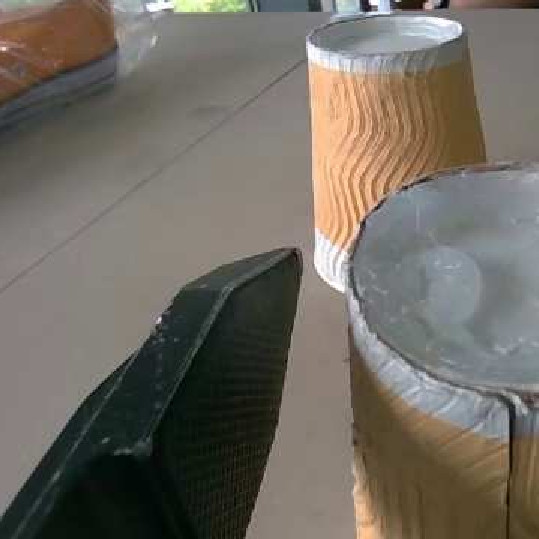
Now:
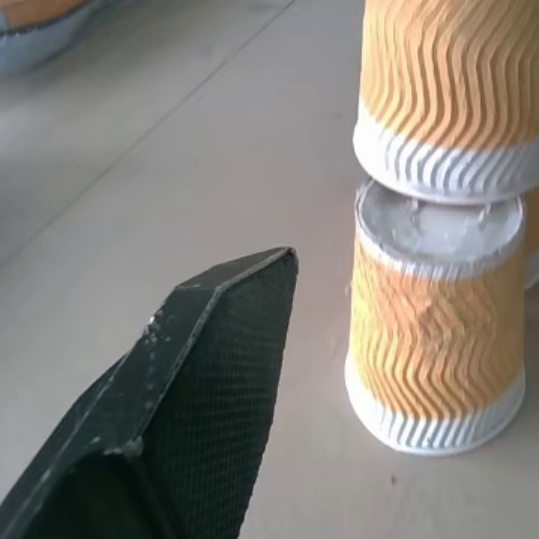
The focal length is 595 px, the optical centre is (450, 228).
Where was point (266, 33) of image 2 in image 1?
[206, 142]
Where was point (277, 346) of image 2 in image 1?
on the gripper
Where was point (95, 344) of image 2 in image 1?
out of view
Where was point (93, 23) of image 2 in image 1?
out of view
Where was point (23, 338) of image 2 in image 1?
out of view
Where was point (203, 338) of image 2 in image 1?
on the gripper
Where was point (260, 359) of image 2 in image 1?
on the gripper
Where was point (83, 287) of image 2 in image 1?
out of view
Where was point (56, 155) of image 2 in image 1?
out of view
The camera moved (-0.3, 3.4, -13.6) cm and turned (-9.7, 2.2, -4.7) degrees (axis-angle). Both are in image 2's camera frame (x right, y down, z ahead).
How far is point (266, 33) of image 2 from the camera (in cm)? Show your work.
In image 1: (206, 142)
Lens distortion: small
Corrected for the turn = (206, 142) rotated by (9.7, -2.2, 4.7) degrees = (180, 11)
Disparity in x = 180 − 266 = -86 px
Pixels from centre = 180 − 450 = -270 px
Depth = (focal length × move right − pixels from centre × move ahead) ÷ disparity = (595 × (-0.3) − (-270) × (-13.6)) ÷ (-86) = (-178.5 − 3672) ÷ (-86) = -3850.5 ÷ (-86) = 44.8 cm
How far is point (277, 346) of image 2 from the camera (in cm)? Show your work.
In image 1: it moves with the camera, so can't triangulate
Depth ≈ 8.8 cm
